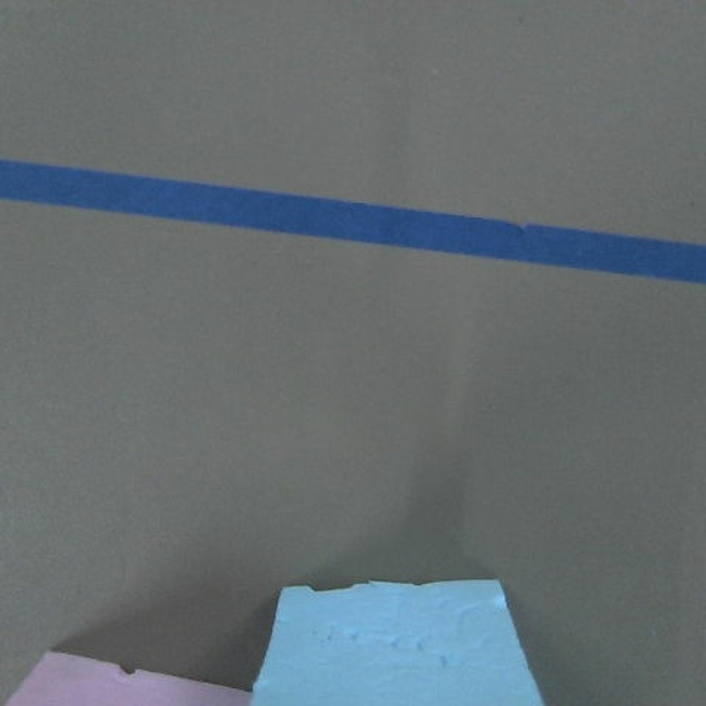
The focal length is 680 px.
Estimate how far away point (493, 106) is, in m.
0.175
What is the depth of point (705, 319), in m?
0.182
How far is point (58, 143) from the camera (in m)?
0.177
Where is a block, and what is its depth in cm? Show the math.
Location: (374, 643)
Endpoints: (271, 642), (518, 642)
Size in pixels = 518 - 271 = 247 px
Actual size ~ 5.9 cm
Depth = focal length * actual size / size in pixels = 680 * 5.9 / 247 = 16.2 cm
